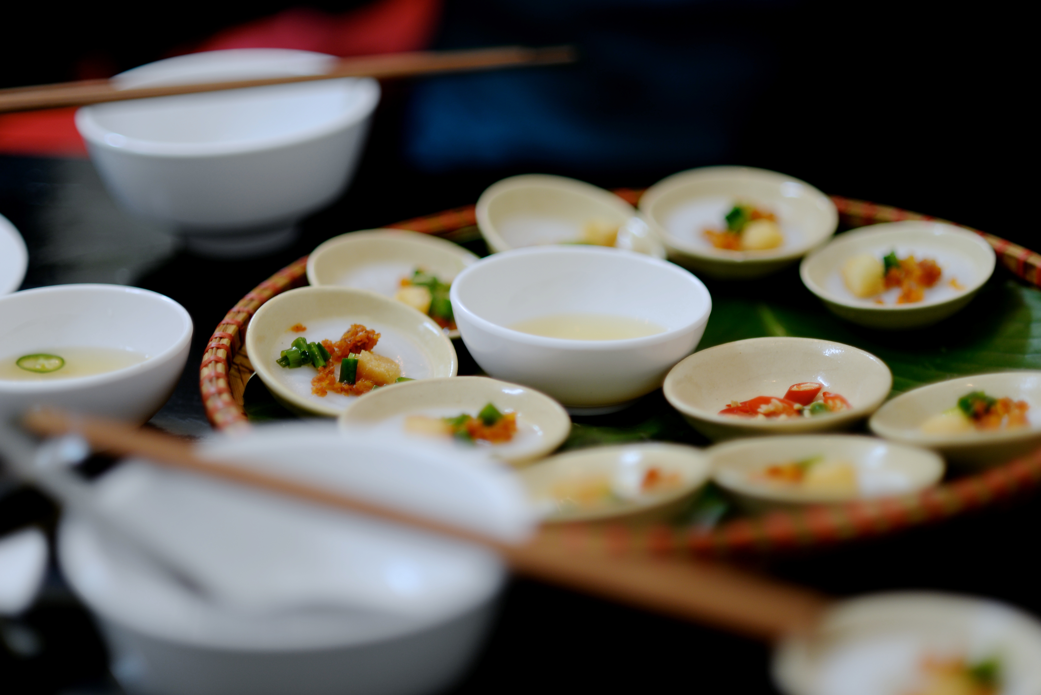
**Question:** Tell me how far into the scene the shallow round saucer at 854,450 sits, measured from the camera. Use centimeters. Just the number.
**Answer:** 40.6

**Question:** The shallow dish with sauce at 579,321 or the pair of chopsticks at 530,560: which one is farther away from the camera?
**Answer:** shallow dish with sauce

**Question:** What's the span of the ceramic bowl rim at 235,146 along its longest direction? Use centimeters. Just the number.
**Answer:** 12.3

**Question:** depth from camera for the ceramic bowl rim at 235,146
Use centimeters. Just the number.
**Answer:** 55.0

